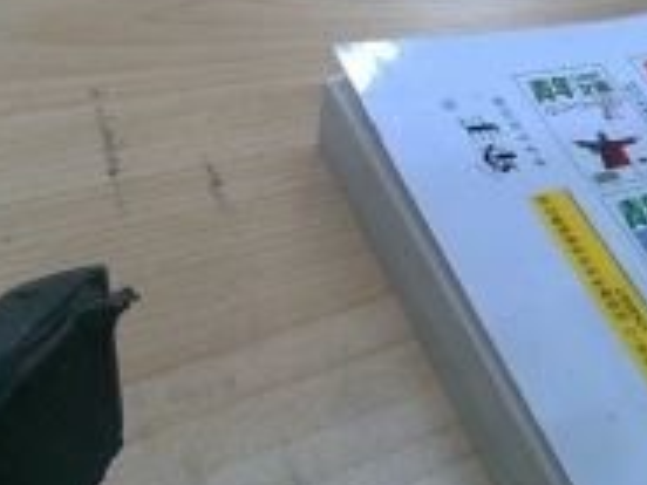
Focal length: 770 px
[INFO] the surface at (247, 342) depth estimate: 0.152 m
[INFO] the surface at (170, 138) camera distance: 0.184 m
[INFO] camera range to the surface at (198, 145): 0.183 m
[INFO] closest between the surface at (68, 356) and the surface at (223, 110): the surface at (68, 356)
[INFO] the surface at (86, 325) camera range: 0.085 m
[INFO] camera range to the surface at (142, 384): 0.146 m
